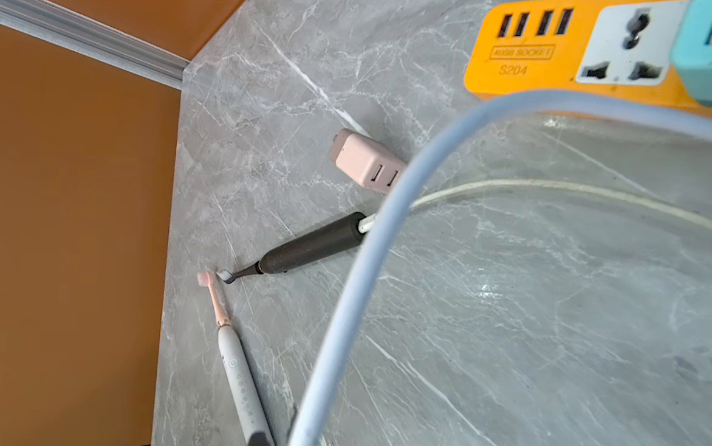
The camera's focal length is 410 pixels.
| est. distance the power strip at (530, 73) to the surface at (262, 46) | 37.0 centimeters |
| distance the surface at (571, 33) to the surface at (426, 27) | 12.8 centimeters |
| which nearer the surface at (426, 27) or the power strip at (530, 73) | the power strip at (530, 73) |
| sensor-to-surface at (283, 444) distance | 37.5 centimeters |
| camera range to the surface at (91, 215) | 59.4 centimeters |
